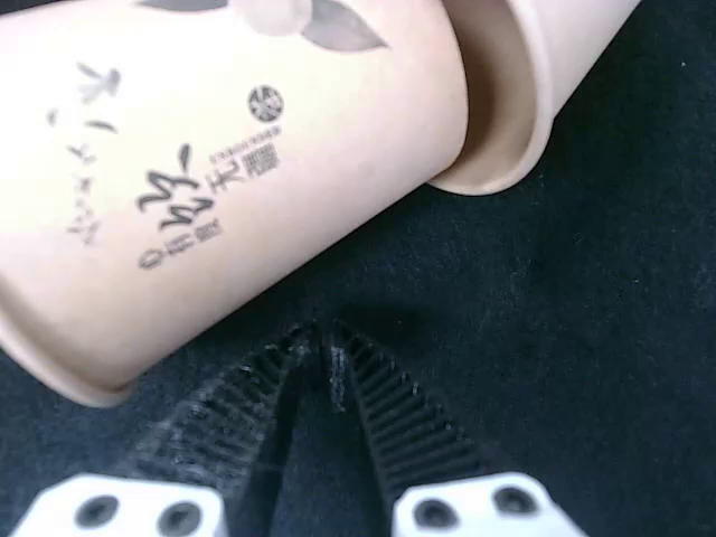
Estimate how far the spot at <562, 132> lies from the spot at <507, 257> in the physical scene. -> roughly 4.3 cm
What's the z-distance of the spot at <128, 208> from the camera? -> roughly 8.0 cm
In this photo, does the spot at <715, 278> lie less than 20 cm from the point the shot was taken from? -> yes
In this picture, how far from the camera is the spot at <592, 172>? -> roughly 15.8 cm
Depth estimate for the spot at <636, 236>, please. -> roughly 15.7 cm
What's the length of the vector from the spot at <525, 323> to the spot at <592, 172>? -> roughly 5.2 cm
